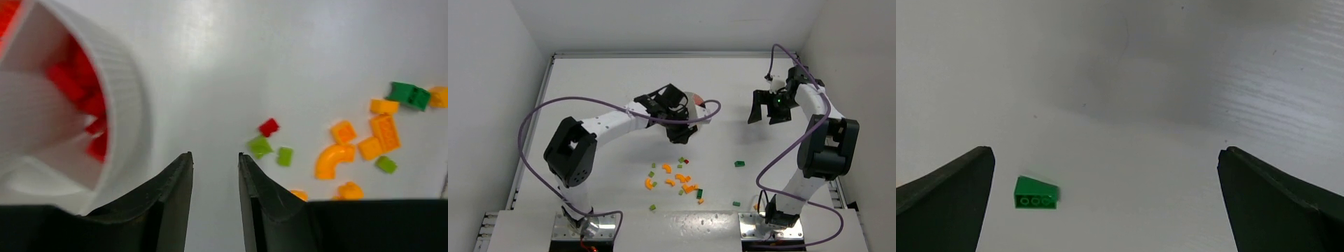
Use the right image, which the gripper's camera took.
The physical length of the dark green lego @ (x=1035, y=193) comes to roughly 33 mm.
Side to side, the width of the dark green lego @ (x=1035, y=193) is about 21 mm.
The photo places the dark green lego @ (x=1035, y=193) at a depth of 287 mm.
